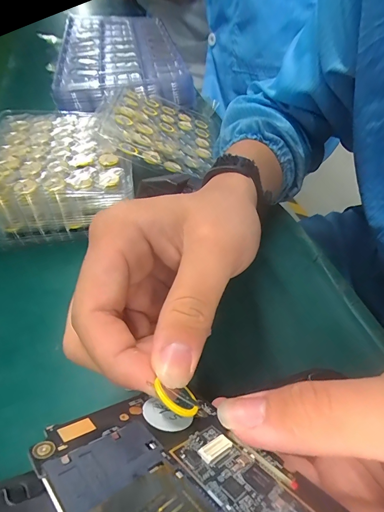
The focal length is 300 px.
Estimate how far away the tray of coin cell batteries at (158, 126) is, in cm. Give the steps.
Edges: (99, 113), (212, 156)
Actual size ≈ 15.6 cm
Apparent size = √((212 − 99)² + (156 − 113)²) = 121 px
Distance from the camera = focal length × actual size / apparent size = 300 × 15.6 / 121 = 38.7 cm
